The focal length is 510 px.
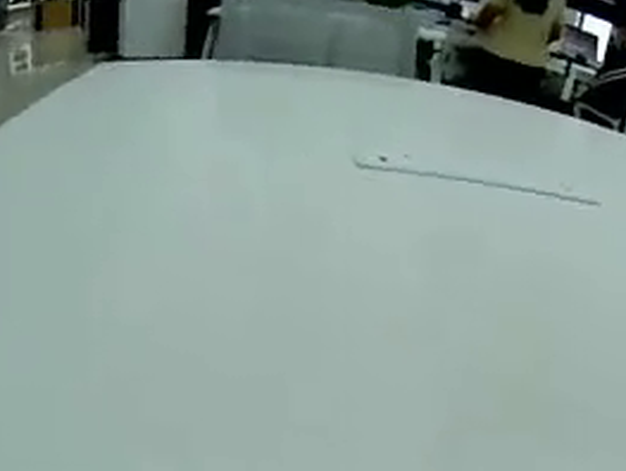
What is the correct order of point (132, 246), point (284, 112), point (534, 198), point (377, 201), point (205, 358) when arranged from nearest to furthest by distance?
point (205, 358) < point (132, 246) < point (377, 201) < point (534, 198) < point (284, 112)

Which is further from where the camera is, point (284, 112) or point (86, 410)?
point (284, 112)

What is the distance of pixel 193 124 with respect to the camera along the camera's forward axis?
53.0cm

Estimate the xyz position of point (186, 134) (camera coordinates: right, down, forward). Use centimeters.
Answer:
(-13.0, -10.7, 50.3)

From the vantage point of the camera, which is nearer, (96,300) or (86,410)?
(86,410)

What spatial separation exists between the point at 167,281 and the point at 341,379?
11.9 centimetres

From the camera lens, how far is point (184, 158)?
1.465 feet

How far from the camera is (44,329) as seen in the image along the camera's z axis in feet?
0.782

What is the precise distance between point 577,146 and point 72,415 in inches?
30.14

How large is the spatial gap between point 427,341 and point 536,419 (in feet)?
0.237

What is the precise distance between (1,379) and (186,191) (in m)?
0.213

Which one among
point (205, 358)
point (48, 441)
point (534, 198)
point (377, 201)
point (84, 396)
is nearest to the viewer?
point (48, 441)

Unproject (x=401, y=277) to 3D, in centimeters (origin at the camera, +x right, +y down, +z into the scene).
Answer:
(5.5, 2.6, 31.4)

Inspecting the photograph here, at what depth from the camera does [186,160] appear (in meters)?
0.441

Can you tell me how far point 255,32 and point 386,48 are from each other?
320 mm

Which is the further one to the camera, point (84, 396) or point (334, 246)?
point (334, 246)

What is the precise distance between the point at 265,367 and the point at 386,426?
0.210 feet

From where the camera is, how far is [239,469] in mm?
180

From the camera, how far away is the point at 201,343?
0.793 feet

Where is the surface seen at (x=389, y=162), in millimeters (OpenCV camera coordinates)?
(72, -72, 487)

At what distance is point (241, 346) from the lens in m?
0.243

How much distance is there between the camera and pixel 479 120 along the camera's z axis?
71.1cm

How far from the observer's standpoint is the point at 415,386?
9.05 inches
